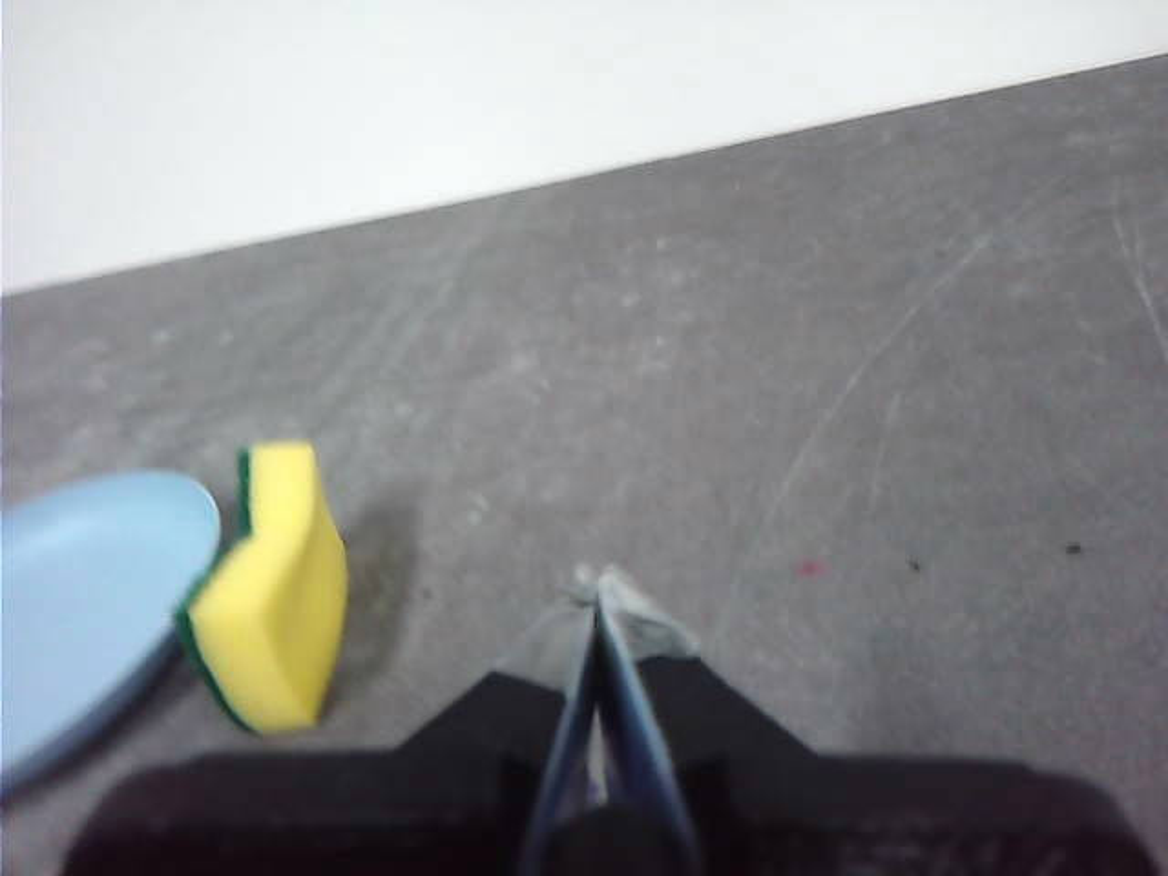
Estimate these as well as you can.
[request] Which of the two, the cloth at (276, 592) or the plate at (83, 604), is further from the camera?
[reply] The plate, I'd say.
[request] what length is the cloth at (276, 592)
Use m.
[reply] I make the cloth at (276, 592) about 0.11 metres.
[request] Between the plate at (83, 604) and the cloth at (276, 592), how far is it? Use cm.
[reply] I'd say 17 centimetres.
